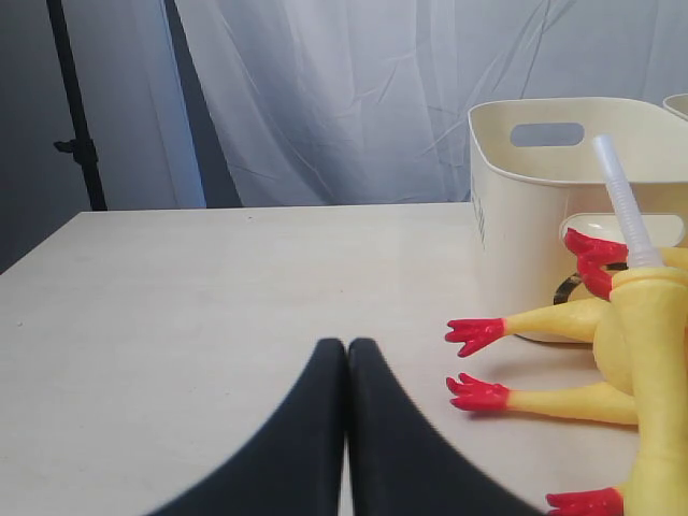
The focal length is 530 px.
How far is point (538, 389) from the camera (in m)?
0.38
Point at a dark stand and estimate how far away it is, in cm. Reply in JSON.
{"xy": [75, 108], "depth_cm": 75.3}
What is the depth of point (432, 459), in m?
0.07
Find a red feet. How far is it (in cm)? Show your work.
Pixel: (473, 334)
Endpoints: (445, 339), (501, 337)
Span in pixels = √((501 - 445)² + (339 - 337)²) = 56 px
Physical span ≈ 3.9 cm
Depth = focal length × physical span / span in pixels = 530 × 3.9 / 56 = 36.9 cm
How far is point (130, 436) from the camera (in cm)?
36.5
